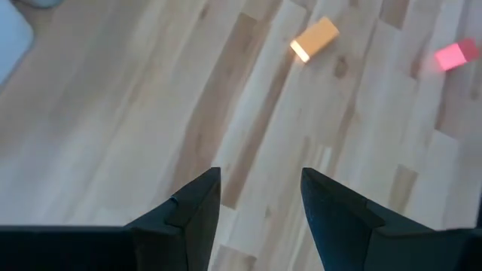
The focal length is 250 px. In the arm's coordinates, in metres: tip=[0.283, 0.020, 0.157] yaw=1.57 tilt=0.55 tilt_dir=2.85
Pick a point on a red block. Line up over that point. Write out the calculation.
Red block: at (459, 53)
Spot straight below the gripper: (226, 181)
Error right in the image ≈ 0.313 m
Error up in the image ≈ 0.169 m
Image right, in the arm's axes = (cos(yaw), sin(yaw)) = (cos(1.57), sin(1.57)) = (0.001, 1.000)
Image up, in the arm's axes = (-sin(yaw), cos(yaw)) = (-1.000, 0.001)
Move = error right × image right + error up × image up = 0.313 × (0.001, 1.000) + 0.169 × (-1.000, 0.001) = (-0.169, 0.313) m
Goal = tip + move = (0.283, 0.020) + (-0.169, 0.313) = (0.114, 0.333) m
Distance to move = √((-0.169)² + 0.313²) = 0.356 m
Lined up before the move (within 0.02 m)? 0.356 ≥ 0.02, so no
